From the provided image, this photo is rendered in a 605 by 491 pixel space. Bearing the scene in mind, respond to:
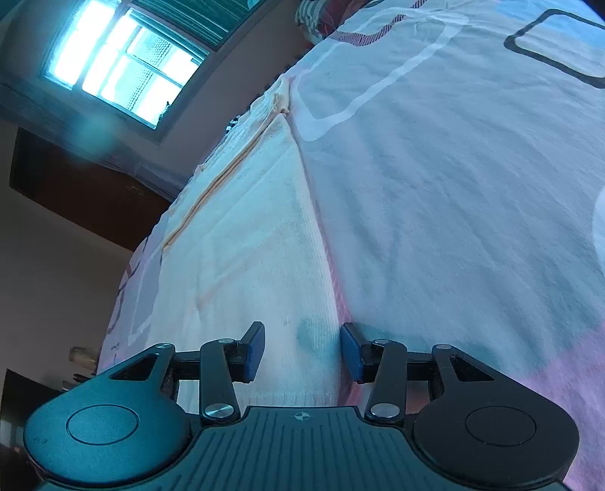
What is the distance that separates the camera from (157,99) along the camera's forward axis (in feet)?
5.710

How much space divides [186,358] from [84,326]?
8.423 ft

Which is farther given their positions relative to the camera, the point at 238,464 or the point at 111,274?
the point at 111,274

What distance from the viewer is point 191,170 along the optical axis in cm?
210.5

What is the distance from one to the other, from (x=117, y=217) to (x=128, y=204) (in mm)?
217

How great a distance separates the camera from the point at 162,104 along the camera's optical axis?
5.853 feet

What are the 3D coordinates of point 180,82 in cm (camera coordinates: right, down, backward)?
(-93.6, -138.0, -168.5)

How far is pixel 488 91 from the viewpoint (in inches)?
5.13

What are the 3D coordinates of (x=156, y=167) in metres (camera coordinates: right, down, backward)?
(-1.181, -0.772, -1.962)

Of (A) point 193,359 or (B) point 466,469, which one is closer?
(B) point 466,469

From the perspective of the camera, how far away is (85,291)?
1.964 meters

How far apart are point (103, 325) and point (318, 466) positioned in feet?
8.670

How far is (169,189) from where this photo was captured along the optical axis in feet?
6.644

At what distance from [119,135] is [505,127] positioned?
243.8 cm

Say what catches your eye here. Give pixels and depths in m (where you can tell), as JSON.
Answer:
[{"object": "dark wardrobe", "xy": [83, 196], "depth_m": 1.901}, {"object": "window", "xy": [121, 72]}]

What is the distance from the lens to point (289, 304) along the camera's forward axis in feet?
0.535

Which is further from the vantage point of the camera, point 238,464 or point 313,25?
point 313,25

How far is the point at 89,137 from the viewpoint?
1.522m
